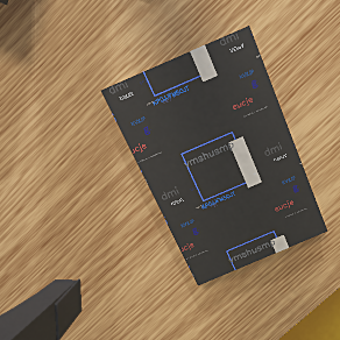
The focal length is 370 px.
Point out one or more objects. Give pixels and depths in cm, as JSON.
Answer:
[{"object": "book", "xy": [218, 155], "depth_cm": 34.4}]

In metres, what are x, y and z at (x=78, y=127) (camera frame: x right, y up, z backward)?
(-0.083, 0.040, -0.374)

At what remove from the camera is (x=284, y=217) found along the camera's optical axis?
1.142 ft

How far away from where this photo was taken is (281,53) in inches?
13.31

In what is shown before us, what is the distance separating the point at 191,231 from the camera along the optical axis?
36.1cm

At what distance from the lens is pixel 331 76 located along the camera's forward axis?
0.34m

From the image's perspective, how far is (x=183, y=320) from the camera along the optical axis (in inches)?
15.81

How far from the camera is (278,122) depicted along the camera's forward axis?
0.33 meters

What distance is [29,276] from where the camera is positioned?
16.12 inches

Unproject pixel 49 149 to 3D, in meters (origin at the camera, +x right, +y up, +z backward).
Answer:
(-0.111, 0.019, -0.381)

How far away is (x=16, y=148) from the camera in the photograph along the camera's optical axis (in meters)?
0.38
